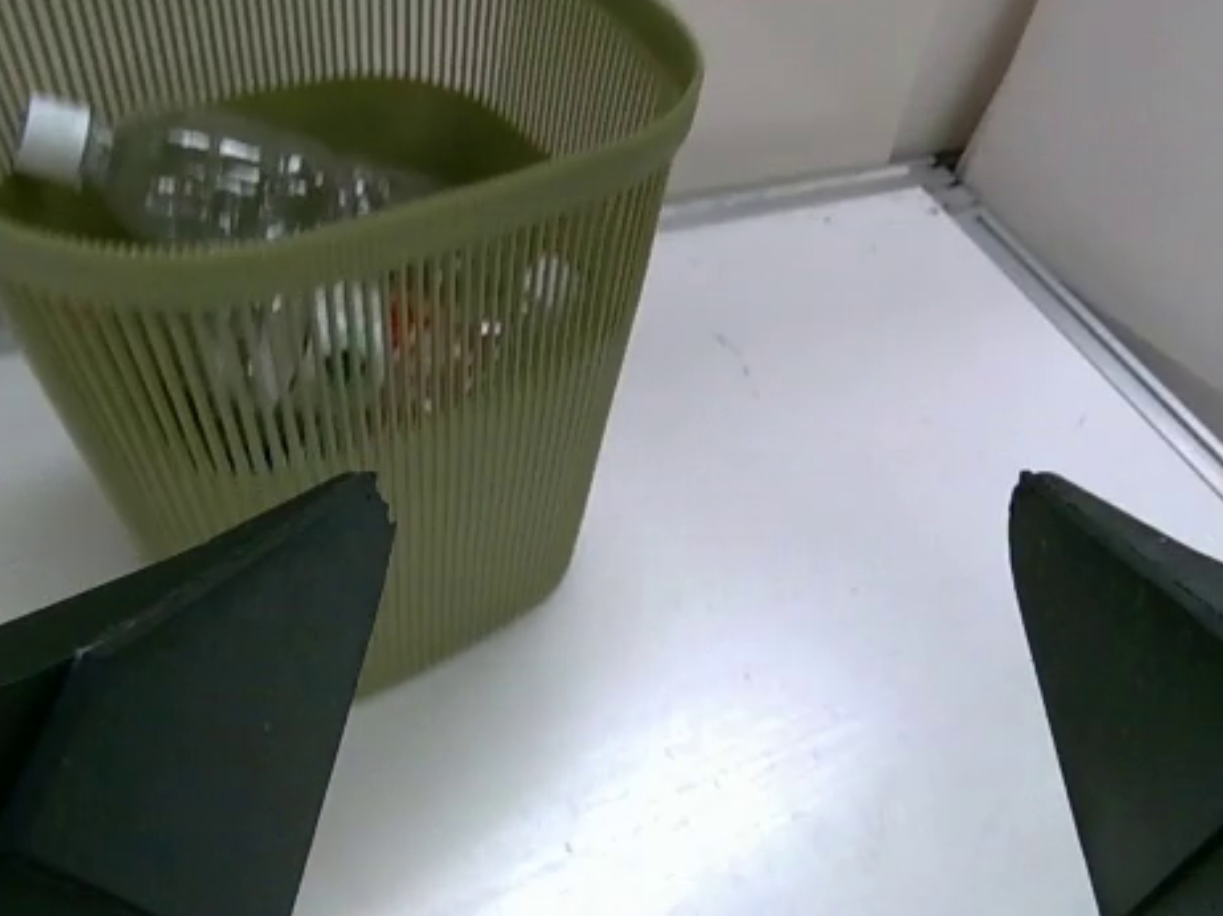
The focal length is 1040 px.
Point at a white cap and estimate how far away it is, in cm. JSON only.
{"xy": [59, 125], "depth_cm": 40.2}
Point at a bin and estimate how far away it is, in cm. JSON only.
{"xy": [390, 9], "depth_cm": 48.3}
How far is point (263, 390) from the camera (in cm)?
31.4
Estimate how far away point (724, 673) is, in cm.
53.6
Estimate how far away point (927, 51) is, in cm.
85.9
